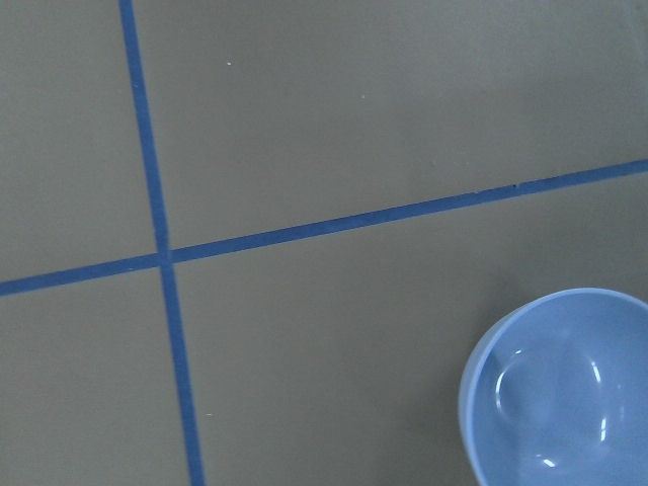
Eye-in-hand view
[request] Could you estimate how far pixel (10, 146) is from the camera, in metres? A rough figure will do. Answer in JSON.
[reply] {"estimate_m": 0.34}
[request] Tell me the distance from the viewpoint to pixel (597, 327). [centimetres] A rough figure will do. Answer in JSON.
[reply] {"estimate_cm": 32}
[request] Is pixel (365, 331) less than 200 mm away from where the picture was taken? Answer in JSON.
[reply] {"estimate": false}
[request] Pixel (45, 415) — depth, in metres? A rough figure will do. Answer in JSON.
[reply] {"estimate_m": 0.32}
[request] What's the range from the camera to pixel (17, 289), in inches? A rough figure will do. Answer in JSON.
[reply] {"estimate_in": 13}
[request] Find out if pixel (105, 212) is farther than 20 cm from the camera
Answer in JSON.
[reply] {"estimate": true}
